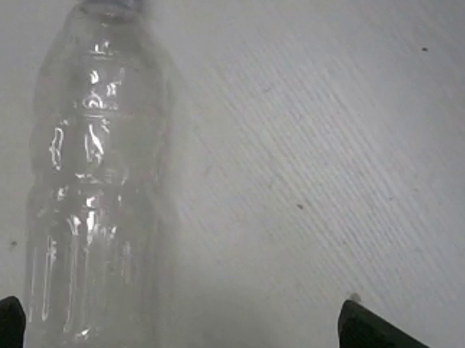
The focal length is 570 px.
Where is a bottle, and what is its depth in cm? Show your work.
Pixel: (94, 218)
Endpoints: (30, 157), (169, 165)
Size in pixels = √((169 − 30)² + (165 − 157)²) = 139 px
Real size ≈ 7.9 cm
Distance = focal length × real size / size in pixels = 570 × 7.9 / 139 = 32.4 cm
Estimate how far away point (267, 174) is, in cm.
29.9
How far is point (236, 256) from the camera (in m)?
0.301
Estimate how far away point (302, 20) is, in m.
0.299
